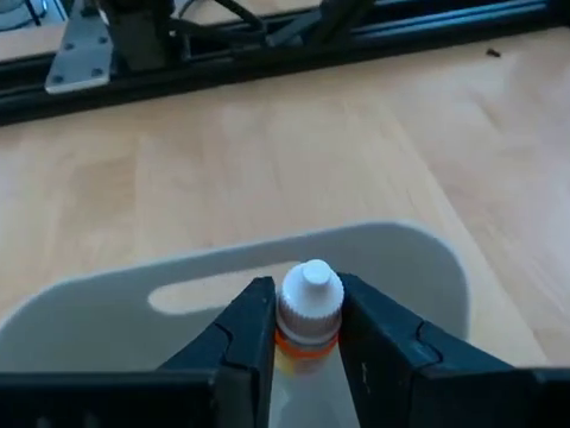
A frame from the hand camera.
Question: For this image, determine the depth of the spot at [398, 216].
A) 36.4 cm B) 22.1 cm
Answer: B)

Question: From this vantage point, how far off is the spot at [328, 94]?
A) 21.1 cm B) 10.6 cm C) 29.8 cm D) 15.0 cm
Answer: C)

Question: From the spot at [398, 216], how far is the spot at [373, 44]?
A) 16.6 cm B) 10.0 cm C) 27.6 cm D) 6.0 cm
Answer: A)

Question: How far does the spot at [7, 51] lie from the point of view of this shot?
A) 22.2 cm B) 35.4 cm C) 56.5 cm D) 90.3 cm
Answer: B)

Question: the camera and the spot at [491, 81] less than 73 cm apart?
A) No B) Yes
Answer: B)

